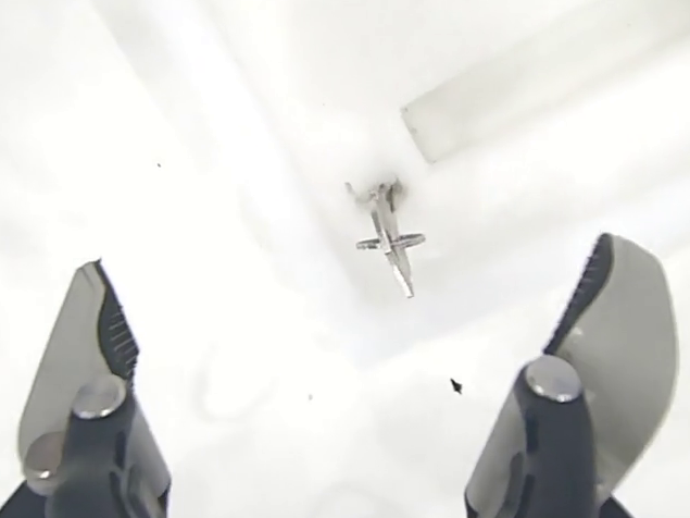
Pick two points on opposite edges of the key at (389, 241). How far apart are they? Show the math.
Actual size ≈ 3.2 cm
Edges: (380, 183), (397, 283)
Size in pixels = √((397 − 380)² + (283 − 183)²) = 101 px
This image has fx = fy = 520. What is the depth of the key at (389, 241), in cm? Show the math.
Distance = focal length × actual size ÷ size in pixels = 520 × 3.2 ÷ 101 = 16.5 cm
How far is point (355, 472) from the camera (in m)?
0.24
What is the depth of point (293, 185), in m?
0.17
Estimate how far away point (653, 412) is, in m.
0.08
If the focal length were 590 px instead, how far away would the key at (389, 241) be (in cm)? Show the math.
Distance = focal length × actual size ÷ size in pixels = 590 × 3.2 ÷ 101 = 18.7 cm
